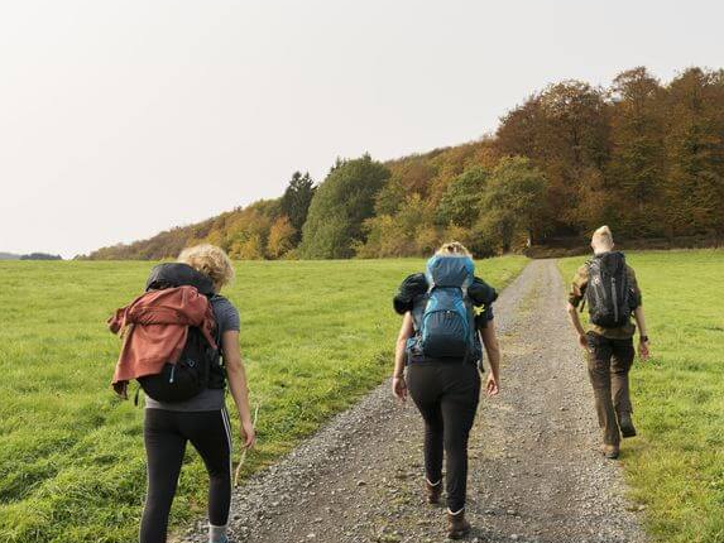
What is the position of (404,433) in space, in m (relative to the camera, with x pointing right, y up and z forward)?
(0.71, -2.35, 9.33)

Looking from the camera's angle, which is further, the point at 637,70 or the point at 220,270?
the point at 637,70

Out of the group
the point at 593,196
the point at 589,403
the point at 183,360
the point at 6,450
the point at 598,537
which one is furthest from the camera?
the point at 593,196

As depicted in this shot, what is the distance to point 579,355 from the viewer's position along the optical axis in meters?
14.1

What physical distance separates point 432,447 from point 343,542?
120 cm

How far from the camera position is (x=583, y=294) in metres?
8.12

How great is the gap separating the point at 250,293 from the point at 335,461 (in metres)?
18.2

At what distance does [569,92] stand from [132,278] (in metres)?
57.3

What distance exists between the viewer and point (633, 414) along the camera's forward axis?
9.69 metres

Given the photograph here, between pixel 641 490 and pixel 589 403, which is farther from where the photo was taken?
pixel 589 403

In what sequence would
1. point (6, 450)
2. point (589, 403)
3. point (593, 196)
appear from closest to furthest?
point (6, 450) → point (589, 403) → point (593, 196)

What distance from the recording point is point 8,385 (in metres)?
11.4

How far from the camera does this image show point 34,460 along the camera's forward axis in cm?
823

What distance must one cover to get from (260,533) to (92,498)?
201 cm

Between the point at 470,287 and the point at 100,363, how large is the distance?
963 cm

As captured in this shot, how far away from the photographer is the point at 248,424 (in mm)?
5367

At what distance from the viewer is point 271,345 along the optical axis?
15.5 m

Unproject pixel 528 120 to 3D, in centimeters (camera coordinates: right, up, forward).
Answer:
(2113, 1898, 7260)

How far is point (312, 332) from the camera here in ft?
56.5

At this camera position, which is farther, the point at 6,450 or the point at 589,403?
the point at 589,403

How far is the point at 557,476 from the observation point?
24.3 feet

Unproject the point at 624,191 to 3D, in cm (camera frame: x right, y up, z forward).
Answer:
(2958, 901, 6443)

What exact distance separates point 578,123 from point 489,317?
71145mm
